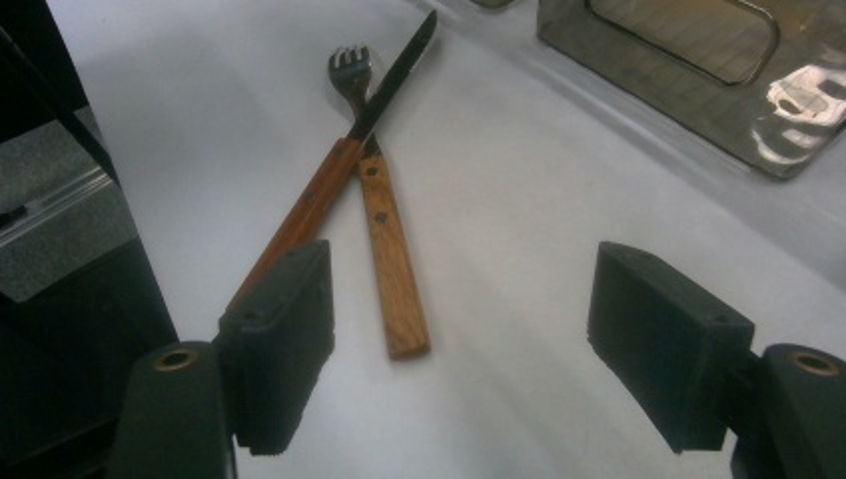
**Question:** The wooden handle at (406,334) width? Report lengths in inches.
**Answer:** 0.6

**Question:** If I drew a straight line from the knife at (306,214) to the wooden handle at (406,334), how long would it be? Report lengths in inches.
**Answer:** 2.8

